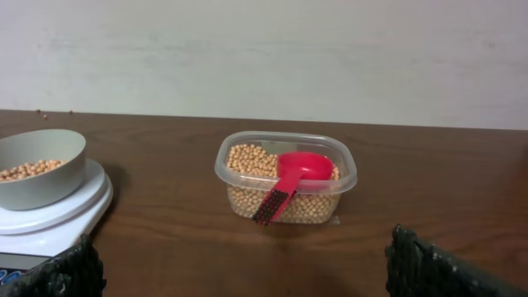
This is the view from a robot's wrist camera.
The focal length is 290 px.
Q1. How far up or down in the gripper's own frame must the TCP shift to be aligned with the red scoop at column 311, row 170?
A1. 8.8 centimeters down

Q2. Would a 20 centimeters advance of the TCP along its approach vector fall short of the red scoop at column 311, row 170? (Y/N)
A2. Y

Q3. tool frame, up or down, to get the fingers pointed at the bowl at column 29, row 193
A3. down

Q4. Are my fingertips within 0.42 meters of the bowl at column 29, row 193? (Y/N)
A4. Y

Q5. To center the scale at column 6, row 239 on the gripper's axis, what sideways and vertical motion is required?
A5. 23.7 centimeters to the left, 12.4 centimeters down

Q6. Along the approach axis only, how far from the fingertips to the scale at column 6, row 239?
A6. about 16.0 centimeters

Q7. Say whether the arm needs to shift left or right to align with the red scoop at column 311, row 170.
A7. right

